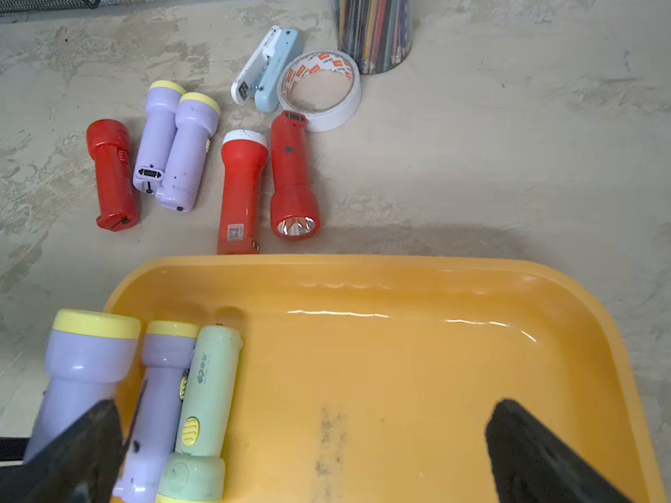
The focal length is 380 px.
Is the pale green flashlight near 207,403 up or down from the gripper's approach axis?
Down
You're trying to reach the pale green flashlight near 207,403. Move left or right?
Left
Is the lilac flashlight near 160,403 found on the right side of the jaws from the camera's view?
Nope
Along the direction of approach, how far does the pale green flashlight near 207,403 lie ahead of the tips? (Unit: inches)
About 5.3 inches
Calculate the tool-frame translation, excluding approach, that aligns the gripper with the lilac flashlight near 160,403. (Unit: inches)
Left 4.6 inches; down 6.7 inches
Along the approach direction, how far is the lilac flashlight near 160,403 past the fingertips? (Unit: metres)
About 0.141 metres
